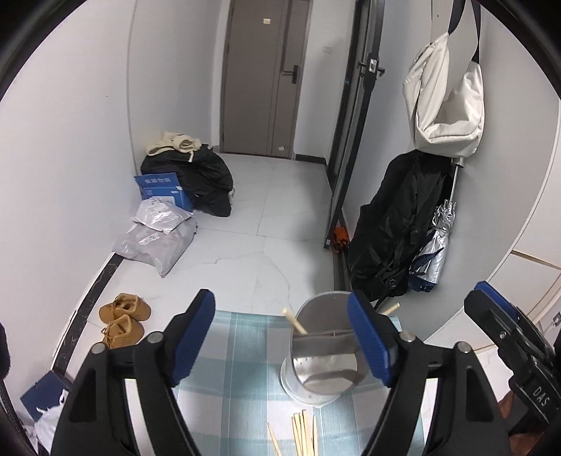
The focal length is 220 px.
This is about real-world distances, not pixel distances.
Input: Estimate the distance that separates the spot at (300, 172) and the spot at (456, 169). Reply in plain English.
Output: Around 182.8 cm, point to point.
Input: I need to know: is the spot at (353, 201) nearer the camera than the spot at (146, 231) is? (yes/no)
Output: No
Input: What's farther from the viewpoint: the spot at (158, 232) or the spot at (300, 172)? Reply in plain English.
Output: the spot at (300, 172)
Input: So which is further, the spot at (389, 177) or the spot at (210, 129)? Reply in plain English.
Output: The spot at (210, 129) is more distant.
